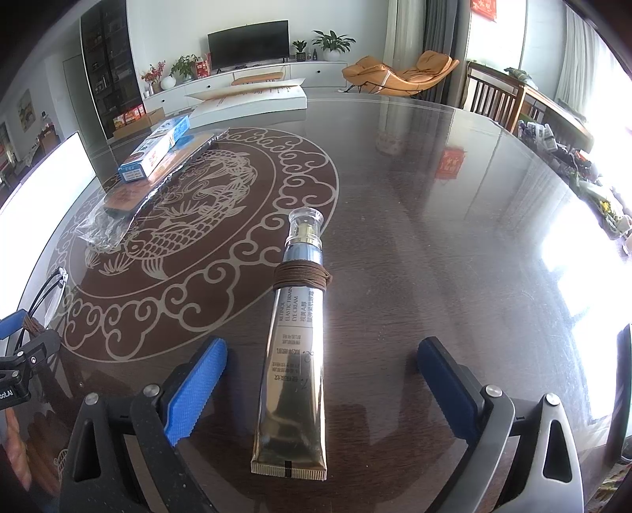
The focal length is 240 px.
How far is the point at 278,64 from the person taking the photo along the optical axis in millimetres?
1877

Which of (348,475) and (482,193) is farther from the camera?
(482,193)

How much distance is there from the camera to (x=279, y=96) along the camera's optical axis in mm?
331

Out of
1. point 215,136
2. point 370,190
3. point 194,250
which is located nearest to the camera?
point 194,250

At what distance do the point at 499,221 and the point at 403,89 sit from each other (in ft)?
6.312

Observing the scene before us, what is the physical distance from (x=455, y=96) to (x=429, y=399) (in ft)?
8.518

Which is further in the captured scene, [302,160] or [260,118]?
[260,118]

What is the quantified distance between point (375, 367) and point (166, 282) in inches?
5.47

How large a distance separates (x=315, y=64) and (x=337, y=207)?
2.778m

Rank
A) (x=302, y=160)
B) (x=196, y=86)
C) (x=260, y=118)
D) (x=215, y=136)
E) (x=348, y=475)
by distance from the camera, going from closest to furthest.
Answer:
(x=348, y=475) < (x=302, y=160) < (x=215, y=136) < (x=260, y=118) < (x=196, y=86)

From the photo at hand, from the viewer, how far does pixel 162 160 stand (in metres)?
0.228

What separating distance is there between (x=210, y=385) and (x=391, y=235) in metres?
0.143

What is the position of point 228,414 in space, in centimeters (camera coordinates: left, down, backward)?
(4.4, 7.0, -9.6)

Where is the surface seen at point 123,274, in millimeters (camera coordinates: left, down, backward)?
(153, 3, -145)

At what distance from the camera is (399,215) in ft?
0.576

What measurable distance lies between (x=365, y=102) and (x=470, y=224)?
34.4cm

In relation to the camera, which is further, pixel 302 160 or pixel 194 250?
pixel 302 160

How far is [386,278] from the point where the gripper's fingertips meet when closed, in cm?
5.2

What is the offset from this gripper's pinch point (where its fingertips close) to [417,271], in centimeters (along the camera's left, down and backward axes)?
(-6.1, -3.6, -1.5)

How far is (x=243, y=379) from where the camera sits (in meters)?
0.107

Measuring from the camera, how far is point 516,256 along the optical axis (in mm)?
153

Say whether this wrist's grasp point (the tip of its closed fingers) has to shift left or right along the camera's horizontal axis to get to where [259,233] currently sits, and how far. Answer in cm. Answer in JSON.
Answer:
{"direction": "left", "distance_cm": 4.3}

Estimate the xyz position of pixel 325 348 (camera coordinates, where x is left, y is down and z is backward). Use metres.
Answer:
(-0.003, 0.039, -0.117)

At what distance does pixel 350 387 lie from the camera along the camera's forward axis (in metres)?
0.105

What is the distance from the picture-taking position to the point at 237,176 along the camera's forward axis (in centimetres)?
21.1

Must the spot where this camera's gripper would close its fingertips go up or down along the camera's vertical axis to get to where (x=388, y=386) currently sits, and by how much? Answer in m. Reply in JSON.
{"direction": "down", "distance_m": 0.020}

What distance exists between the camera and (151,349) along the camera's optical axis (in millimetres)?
113
